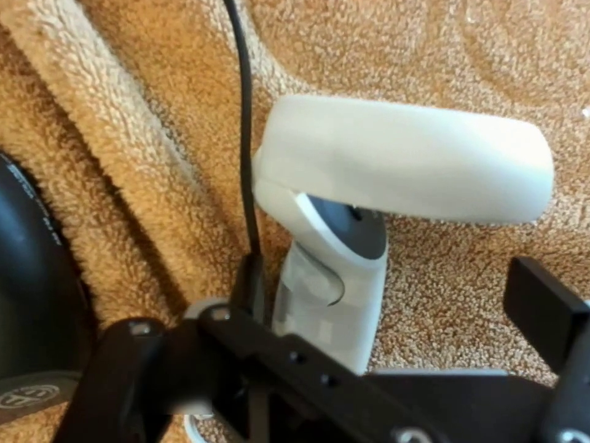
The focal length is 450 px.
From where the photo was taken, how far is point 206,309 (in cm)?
11.6

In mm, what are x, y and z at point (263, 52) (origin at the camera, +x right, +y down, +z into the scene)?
(-13, -70, 187)

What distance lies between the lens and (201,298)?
17.1cm

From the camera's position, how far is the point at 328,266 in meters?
0.16

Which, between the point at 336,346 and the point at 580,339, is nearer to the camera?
the point at 580,339

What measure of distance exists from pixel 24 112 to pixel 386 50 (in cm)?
14.4

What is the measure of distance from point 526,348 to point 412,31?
16.2 cm

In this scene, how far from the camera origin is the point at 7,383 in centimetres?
13.6

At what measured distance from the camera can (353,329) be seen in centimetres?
17.0

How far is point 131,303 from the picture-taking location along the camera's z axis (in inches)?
6.27

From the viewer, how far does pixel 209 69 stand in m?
0.18

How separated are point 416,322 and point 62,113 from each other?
0.17 metres

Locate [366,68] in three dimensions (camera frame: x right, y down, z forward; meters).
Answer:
(0.031, -0.067, 0.198)

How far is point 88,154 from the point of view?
0.16 m

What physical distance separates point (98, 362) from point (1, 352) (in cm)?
5.8

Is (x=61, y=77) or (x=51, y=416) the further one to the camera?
(x=51, y=416)

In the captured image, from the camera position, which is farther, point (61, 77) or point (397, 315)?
point (397, 315)

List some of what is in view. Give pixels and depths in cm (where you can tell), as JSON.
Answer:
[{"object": "white game console", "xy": [405, 160], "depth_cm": 11.5}, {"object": "thin black cable", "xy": [246, 123]}]
